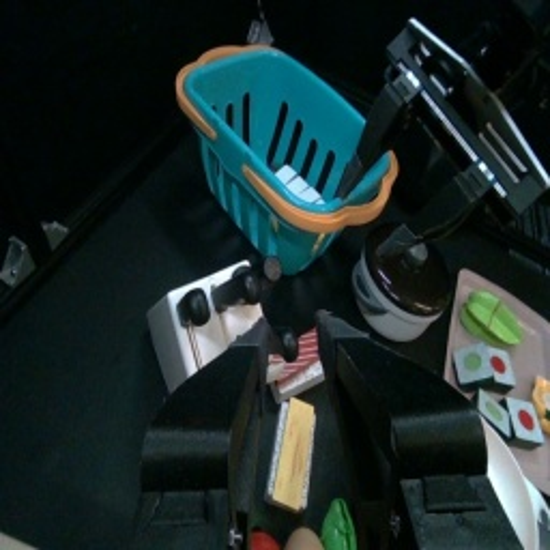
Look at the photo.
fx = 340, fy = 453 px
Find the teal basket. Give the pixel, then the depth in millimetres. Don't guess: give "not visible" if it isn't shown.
(286,129), 510 millimeters

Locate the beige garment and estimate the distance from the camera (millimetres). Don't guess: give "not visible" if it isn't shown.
not visible

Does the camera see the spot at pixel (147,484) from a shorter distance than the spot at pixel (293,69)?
yes

